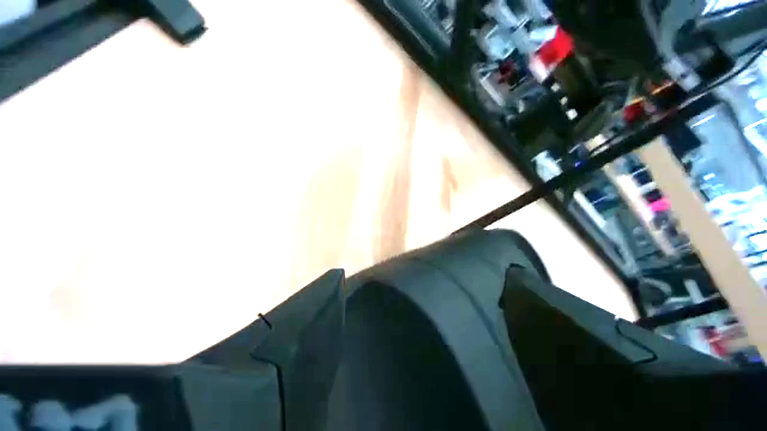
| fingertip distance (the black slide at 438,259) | 0.07 meters |
